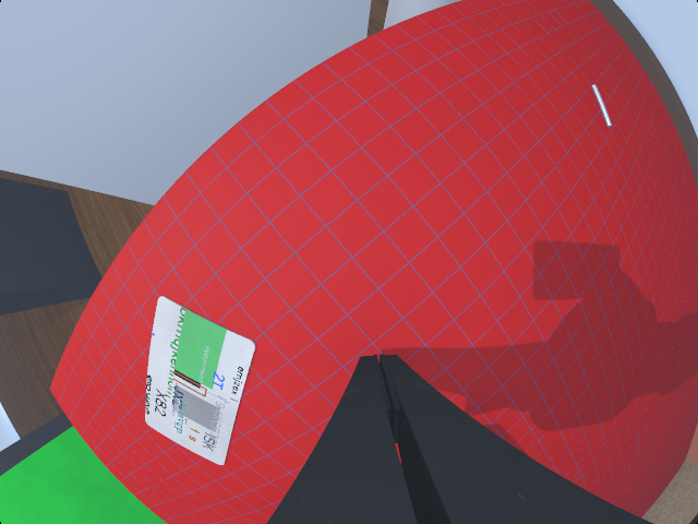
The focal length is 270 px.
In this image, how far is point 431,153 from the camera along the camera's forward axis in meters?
0.107

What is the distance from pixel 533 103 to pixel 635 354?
20.0 cm

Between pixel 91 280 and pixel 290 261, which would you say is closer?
pixel 290 261

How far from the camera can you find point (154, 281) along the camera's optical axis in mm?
106

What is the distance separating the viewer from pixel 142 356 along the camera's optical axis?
10.7 centimetres

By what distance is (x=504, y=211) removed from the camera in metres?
0.109

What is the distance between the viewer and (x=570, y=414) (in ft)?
0.378

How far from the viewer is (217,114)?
45.1 centimetres

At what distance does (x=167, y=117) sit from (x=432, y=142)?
1.563 ft

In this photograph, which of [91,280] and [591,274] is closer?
[591,274]

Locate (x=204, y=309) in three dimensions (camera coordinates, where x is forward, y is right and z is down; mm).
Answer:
(107, -64, 21)

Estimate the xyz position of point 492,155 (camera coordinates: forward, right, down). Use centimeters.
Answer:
(10.8, 6.7, -5.0)

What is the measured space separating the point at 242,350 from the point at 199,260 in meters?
0.044

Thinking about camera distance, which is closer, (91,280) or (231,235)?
(231,235)

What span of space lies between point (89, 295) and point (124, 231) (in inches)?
15.15

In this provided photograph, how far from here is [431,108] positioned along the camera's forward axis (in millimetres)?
106

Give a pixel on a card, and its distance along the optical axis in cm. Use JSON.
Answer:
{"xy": [195, 379], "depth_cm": 10.8}

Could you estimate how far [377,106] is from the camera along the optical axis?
4.17 inches
